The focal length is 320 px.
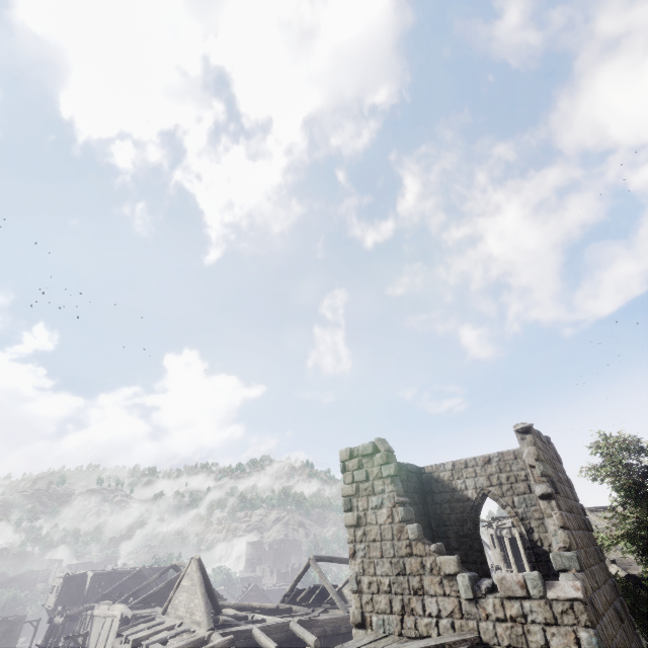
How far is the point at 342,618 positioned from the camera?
2016 cm

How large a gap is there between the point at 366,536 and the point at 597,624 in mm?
5561

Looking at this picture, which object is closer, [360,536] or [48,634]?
[360,536]

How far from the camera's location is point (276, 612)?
76.6ft

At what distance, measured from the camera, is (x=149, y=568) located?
140 feet

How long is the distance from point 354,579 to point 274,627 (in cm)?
1253

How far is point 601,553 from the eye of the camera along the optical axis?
413 inches

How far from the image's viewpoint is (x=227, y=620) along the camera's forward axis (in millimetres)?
19703

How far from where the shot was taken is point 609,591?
29.6 ft

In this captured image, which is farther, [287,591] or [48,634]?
[48,634]

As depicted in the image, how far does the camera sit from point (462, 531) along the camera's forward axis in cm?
1327

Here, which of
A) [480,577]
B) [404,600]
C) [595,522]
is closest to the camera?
[404,600]

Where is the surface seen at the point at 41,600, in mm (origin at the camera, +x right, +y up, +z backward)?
(-63324, -61965, -72500)

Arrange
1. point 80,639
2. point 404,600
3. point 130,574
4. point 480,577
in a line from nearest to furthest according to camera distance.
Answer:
point 404,600 → point 480,577 → point 80,639 → point 130,574

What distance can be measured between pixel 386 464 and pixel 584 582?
522 centimetres

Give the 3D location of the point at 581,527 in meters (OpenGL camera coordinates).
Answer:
(7.90, -6.23, -9.94)

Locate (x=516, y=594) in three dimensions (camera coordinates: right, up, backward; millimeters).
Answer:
(4346, -6103, -7301)

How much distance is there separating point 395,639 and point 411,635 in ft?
1.46

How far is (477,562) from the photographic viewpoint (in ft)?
40.9

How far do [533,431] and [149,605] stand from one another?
33.8 metres

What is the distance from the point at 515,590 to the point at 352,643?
164 inches

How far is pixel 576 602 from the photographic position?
6684 mm

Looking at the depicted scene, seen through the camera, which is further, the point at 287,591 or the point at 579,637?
the point at 287,591
